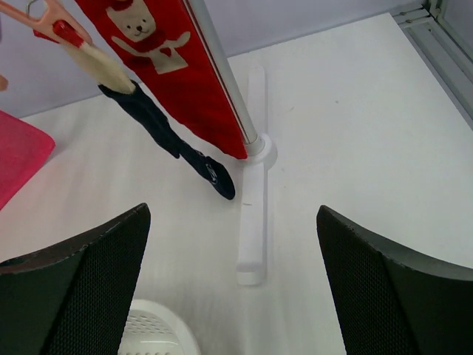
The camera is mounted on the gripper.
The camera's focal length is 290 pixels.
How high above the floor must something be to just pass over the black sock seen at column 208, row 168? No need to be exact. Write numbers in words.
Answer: One hundred fifteen millimetres.
